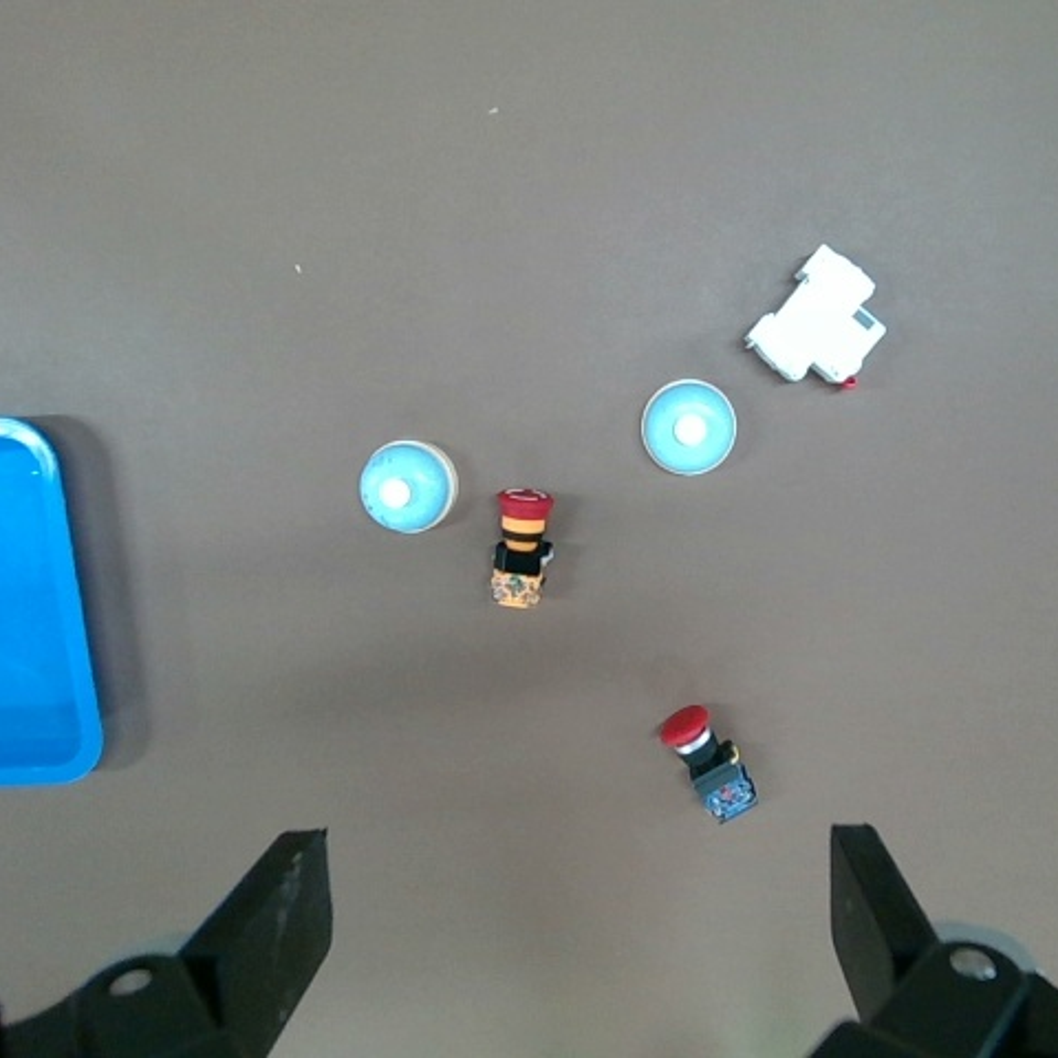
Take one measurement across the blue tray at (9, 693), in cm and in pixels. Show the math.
Actual span: about 26.4 cm
Endpoints: (13, 419), (13, 783)
Span in the image = 783 - 419 = 364 px
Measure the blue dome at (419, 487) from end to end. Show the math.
Actual span: about 6.3 cm
Endpoints: (360, 487), (457, 487)
Span in the image = 457 - 360 = 97 px
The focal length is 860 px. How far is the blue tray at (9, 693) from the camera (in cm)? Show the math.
Depth = focal length * actual span / span in the image = 860 * 26.4 / 364 = 62.4 cm
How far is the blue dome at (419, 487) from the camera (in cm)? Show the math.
Depth = focal length * actual span / span in the image = 860 * 6.3 / 97 = 55.9 cm
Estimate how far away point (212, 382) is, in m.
0.588
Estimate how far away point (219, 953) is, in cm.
11.3
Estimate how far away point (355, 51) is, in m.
0.548
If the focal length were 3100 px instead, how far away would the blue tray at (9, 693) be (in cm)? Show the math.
Depth = focal length * actual span / span in the image = 3100 * 26.4 / 364 = 224.8 cm
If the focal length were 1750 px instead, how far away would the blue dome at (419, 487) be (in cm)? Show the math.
Depth = focal length * actual span / span in the image = 1750 * 6.3 / 97 = 113.7 cm
